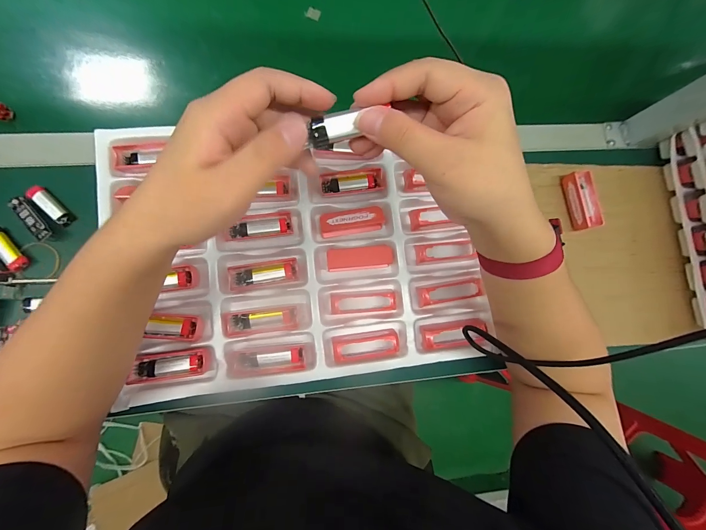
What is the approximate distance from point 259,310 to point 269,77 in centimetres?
24.3

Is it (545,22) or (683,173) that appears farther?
(545,22)

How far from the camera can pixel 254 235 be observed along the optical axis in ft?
1.178

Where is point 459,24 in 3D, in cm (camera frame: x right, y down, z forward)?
(25.5, -57.8, 71.5)

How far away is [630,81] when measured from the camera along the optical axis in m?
1.061

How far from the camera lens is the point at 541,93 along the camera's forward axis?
145.8 cm

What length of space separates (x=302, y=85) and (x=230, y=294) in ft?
0.791

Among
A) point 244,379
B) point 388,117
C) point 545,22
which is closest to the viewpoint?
point 388,117

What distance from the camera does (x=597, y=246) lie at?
17.47 inches

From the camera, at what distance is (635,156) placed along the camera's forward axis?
19.01 inches

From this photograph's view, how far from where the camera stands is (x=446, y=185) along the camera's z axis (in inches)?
7.41

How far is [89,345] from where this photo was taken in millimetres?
217

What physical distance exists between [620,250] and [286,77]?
500 millimetres

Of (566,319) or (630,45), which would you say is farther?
(630,45)

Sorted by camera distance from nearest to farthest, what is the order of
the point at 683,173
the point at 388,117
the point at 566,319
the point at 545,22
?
1. the point at 388,117
2. the point at 566,319
3. the point at 683,173
4. the point at 545,22

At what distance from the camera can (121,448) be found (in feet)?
3.260

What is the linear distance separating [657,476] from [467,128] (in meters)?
1.914

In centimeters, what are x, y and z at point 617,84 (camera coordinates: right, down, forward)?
(98.6, -67.4, 111.1)

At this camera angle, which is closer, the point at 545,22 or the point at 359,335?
the point at 359,335

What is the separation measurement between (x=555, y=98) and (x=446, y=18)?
101.7 cm

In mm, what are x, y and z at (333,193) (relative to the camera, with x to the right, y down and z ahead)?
(-25, -89, 374)

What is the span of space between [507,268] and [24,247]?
51.8 centimetres

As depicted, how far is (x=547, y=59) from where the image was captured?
1.347 m
